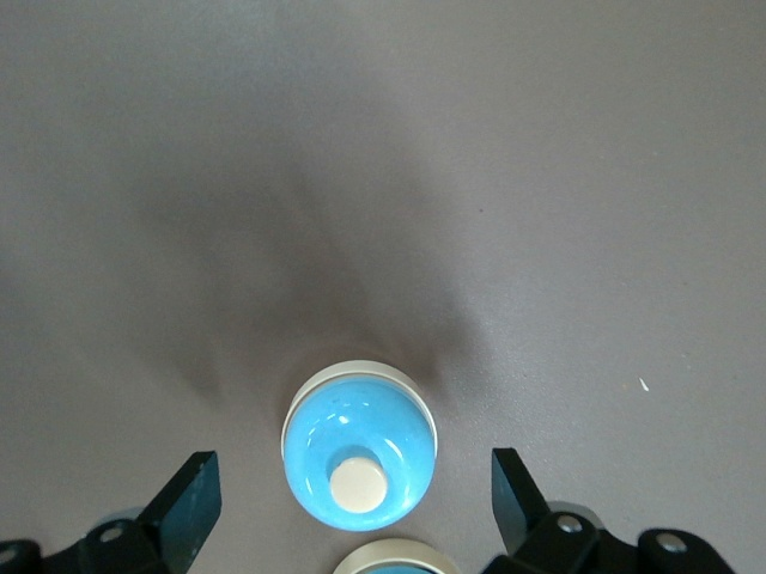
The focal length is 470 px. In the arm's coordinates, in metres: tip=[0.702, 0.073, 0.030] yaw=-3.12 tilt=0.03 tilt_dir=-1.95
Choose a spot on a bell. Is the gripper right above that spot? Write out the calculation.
Bell: pixel (359, 445)
Going straight down, the gripper lands at: (355, 457)
Offset right in the image ~ 0.001 m
Offset up in the image ~ 0.006 m
Image right, in the arm's axes = (cos(yaw), sin(yaw)) = (cos(-3.12), sin(-3.12)) = (-1.000, -0.022)
Image up, in the arm's axes = (-sin(yaw), cos(yaw)) = (0.022, -1.000)
Move = offset right * image right + offset up * image up = 0.001 * (-1.000, -0.022) + 0.006 * (0.022, -1.000) = (-0.001, -0.006) m
Target = tip + move = (0.702, 0.073) + (-0.001, -0.006) = (0.701, 0.067) m
Distance to move = sqrt((-0.001)**2 + (-0.006)**2) = 0.006 m
Lined up (within 0.02 m)? 0.006 < 0.02, so yes
